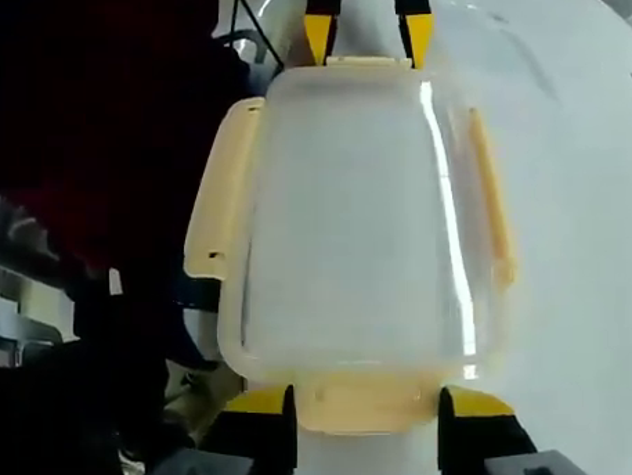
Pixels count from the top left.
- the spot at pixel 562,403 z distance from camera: 10.9 centimeters.
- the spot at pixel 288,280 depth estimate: 13.6 centimeters.
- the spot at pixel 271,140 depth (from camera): 16.7 centimeters.
